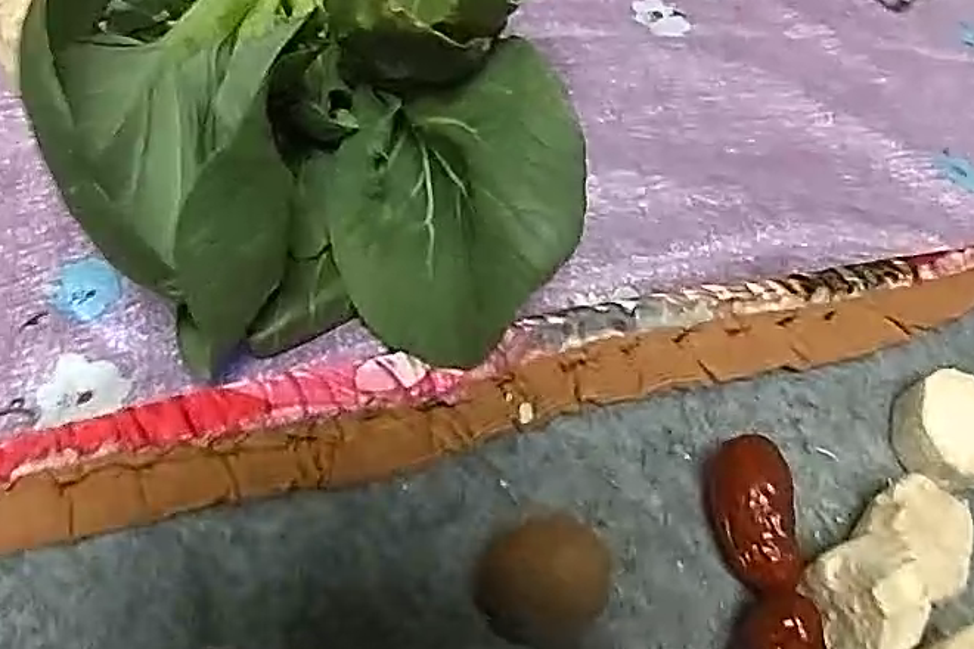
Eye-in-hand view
**Question:** Considering only the image's vertical axis, to reach the white round slice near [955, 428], which way does the brown round fruit near [545, 574] need to move?
**Answer:** Up.

**Question:** Across the image, toward the white round slice, which way does the brown round fruit near [545, 574] need to go? Left or right?
**Answer:** Right.

**Question:** Would the brown round fruit near [545, 574] be narrow enough to fit between fingers spread 4 centimeters apart? (yes/no)
**Answer:** Yes.

